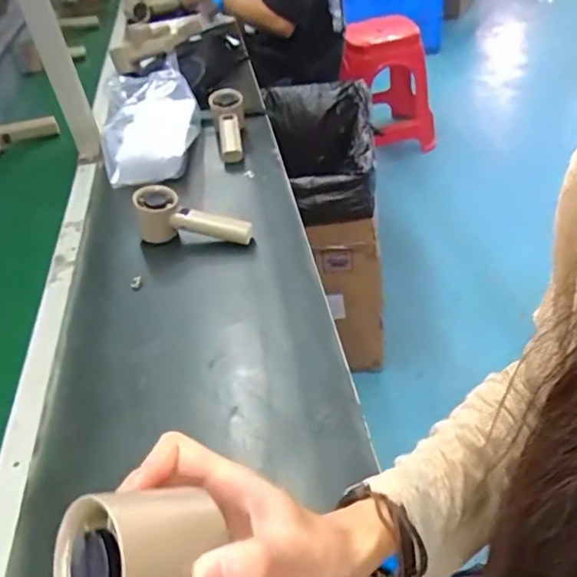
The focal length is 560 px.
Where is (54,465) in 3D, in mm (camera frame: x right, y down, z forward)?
(-205, 154, 490)

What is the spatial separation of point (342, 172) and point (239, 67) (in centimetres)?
38.8

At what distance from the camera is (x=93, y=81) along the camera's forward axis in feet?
4.676

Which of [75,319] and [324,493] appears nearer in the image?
[324,493]

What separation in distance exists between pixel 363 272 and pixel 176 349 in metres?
0.734

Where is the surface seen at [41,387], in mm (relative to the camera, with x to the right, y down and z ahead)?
(-265, 107, 602)

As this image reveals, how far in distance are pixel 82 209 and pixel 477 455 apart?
2.236 ft

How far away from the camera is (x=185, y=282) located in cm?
69.4

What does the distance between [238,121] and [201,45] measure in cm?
36.7

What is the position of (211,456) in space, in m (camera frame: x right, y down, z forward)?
(-0.040, 0.086, 0.287)

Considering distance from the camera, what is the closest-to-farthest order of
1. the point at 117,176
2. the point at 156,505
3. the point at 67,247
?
the point at 156,505 → the point at 67,247 → the point at 117,176

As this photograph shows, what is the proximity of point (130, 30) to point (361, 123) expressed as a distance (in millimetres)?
592

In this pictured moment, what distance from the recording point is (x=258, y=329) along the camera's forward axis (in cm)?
61.8

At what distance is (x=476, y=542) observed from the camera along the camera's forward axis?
1.259ft

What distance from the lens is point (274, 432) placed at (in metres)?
0.511

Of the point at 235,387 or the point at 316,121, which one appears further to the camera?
the point at 316,121

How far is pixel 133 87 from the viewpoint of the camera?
997mm

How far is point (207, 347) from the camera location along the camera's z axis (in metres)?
0.600

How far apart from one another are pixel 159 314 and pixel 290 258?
170 mm

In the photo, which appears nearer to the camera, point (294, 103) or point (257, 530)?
point (257, 530)

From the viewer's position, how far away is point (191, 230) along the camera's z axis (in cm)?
73.9

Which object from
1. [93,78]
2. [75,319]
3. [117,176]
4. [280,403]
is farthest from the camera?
[93,78]

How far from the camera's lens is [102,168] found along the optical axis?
90.2 centimetres
